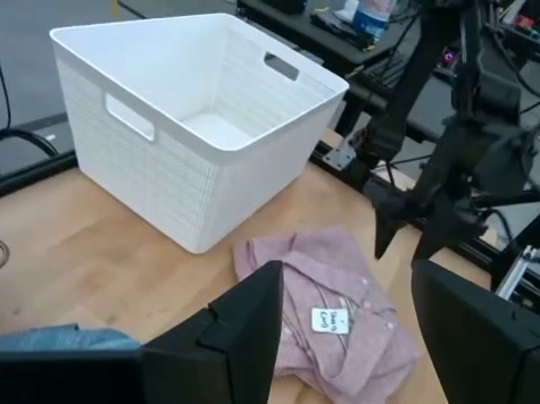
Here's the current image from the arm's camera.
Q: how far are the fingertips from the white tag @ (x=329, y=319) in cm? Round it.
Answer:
41
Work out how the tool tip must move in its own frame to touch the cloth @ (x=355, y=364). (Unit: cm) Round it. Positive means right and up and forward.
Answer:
[+4, -28, +27]
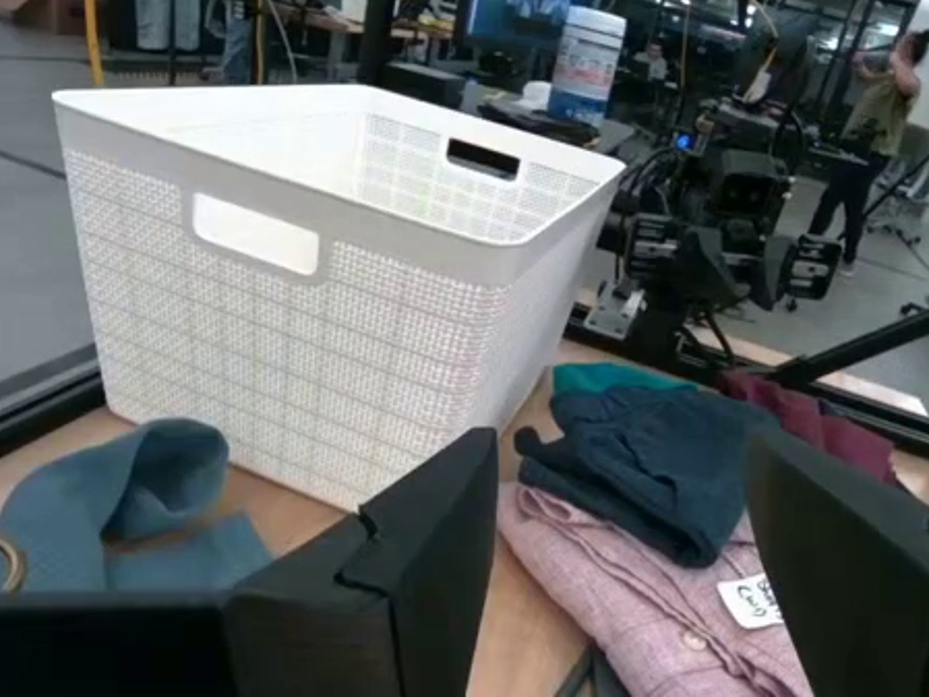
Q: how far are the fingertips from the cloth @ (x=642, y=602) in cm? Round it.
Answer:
31
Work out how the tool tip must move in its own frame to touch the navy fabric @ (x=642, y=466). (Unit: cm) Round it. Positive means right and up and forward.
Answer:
[+5, -18, +29]
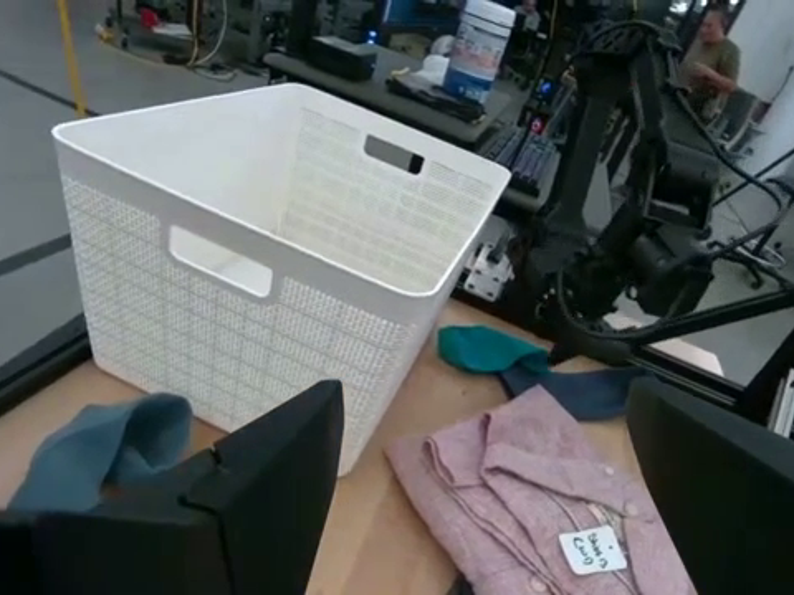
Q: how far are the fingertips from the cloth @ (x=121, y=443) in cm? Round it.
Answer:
38
